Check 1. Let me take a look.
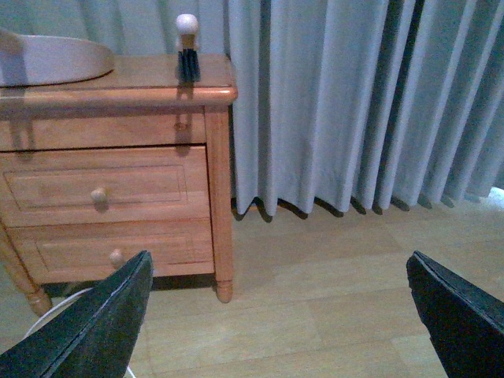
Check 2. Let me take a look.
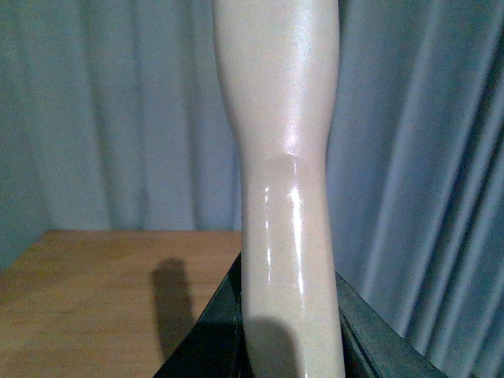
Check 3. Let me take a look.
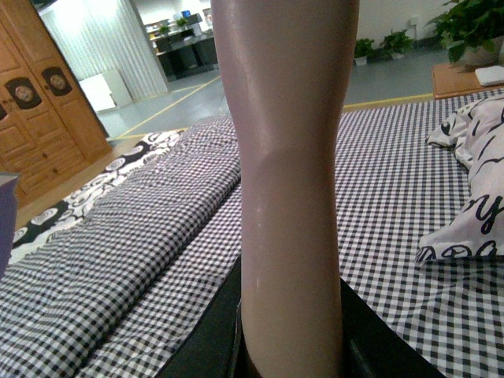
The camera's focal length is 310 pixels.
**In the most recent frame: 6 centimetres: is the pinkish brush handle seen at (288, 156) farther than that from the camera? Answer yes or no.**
yes

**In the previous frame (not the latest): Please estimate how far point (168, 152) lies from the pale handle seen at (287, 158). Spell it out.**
fifty-nine centimetres

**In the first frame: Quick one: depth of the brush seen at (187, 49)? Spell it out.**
fifty-nine centimetres

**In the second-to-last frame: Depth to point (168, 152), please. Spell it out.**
sixty-three centimetres

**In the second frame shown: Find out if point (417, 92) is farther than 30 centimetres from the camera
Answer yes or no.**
yes

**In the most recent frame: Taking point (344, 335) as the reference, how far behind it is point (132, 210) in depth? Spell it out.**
one hundred one centimetres

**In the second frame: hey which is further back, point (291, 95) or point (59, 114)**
point (59, 114)

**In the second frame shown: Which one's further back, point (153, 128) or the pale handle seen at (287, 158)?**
point (153, 128)

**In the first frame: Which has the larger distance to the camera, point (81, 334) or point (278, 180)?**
point (278, 180)

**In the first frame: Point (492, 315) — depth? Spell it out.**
seven centimetres

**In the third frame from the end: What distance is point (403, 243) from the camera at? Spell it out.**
one hundred one centimetres

